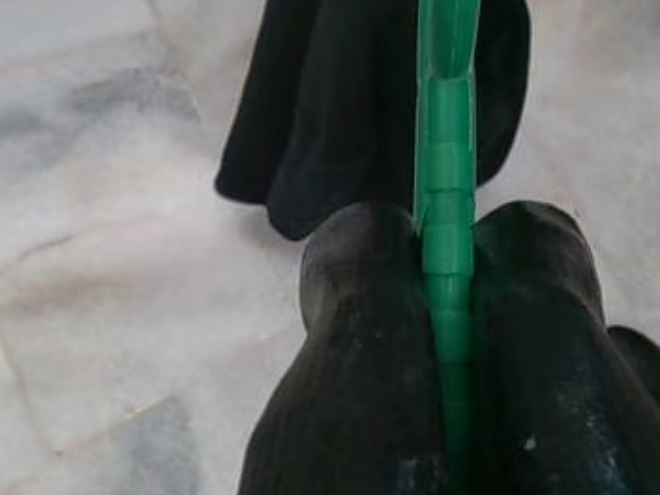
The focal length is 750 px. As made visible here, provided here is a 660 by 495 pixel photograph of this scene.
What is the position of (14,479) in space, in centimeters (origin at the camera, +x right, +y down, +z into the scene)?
(-29.6, 21.8, 72.7)

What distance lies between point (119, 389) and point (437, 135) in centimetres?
70.9

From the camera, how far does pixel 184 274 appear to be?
77.6 centimetres

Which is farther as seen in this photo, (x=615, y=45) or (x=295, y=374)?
(x=615, y=45)

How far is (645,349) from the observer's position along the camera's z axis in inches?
28.49

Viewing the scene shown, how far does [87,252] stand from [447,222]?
746mm

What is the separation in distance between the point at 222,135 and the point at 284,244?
141 millimetres

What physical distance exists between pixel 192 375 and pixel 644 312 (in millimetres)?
460

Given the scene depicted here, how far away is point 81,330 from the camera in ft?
2.50

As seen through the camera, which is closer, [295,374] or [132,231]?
[295,374]

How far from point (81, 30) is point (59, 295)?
304mm

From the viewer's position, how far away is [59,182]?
31.66 inches

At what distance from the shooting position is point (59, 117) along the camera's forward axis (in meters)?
0.82

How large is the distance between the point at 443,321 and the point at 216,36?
0.82 m

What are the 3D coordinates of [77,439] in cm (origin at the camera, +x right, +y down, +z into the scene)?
(-24.0, 18.4, 73.5)

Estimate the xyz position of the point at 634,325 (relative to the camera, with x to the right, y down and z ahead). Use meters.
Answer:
(0.311, 0.080, 0.745)

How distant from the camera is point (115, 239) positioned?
2.581 ft

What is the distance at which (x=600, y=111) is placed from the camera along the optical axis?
0.81 m

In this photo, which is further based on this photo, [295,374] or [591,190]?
[591,190]

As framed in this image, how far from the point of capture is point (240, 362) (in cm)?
75.2

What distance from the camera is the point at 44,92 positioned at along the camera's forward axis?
833 mm
